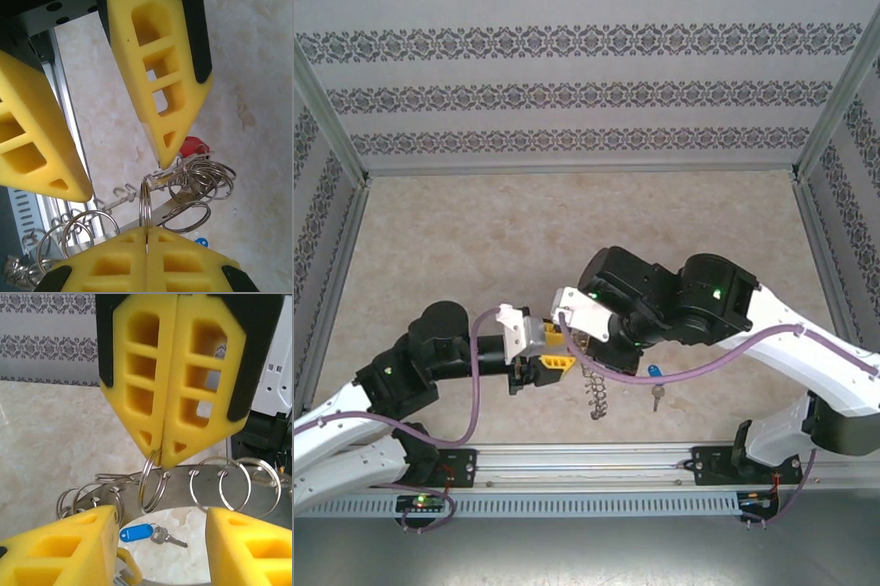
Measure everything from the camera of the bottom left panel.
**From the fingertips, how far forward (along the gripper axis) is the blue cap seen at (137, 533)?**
Something like 21.8 cm.

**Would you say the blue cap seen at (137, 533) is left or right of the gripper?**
The blue cap seen at (137, 533)? left.

